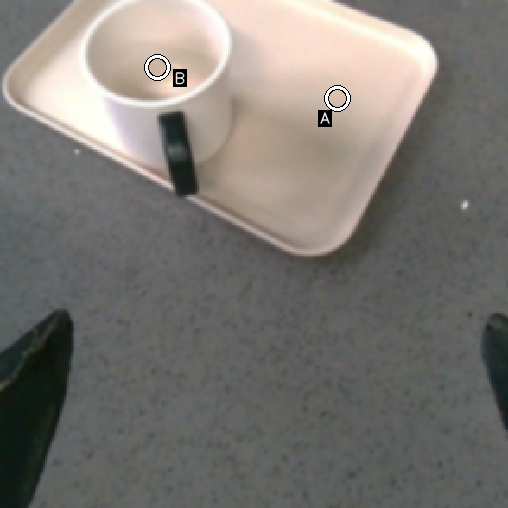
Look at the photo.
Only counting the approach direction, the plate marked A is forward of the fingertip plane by 0.31 m.
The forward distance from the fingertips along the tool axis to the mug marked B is 0.31 m.
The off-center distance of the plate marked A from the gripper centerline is 0.07 m right.
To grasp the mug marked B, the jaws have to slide left.
